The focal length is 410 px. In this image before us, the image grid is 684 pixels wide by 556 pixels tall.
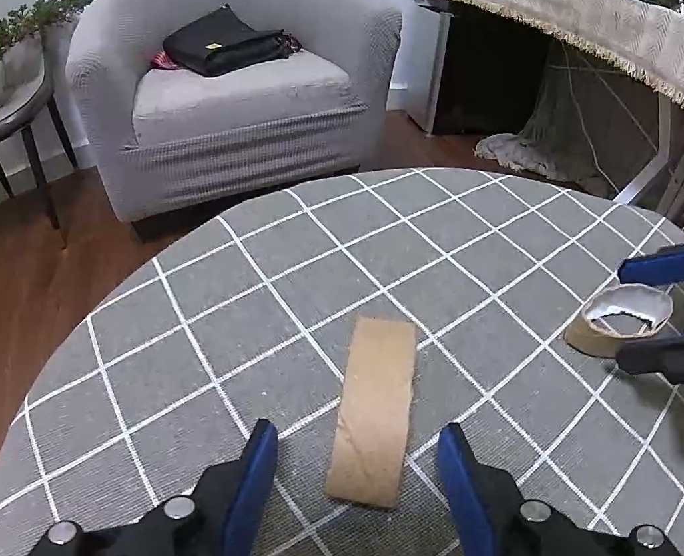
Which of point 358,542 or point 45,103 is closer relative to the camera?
point 358,542

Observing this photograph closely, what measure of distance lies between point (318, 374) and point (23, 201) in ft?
5.214

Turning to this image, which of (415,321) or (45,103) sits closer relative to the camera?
(415,321)

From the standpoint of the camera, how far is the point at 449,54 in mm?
1179

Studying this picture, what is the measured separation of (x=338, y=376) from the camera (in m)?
0.148

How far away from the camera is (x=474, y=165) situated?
1.296 m

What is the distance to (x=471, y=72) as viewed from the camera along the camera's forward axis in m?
1.240

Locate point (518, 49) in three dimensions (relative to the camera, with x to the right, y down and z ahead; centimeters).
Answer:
(61.0, -83.5, 119.9)

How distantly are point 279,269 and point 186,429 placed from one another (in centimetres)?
8.3

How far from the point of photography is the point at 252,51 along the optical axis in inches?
34.64

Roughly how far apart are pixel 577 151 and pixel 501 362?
1455mm

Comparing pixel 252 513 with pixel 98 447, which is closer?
pixel 252 513

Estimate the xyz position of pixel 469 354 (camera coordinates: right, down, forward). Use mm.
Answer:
(51, 30, 156)

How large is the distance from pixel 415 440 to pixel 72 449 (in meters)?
0.128

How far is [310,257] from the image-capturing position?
0.191m

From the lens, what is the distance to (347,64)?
850 millimetres

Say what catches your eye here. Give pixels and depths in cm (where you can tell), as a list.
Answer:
- grey checked tablecloth (240, 311): 16.7 cm
- grey armchair (240, 105): 78.6 cm
- squashed brown cardboard tape ring (378, 378)
- cloth-covered desk (625, 31): 59.0 cm

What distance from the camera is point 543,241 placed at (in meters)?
0.210
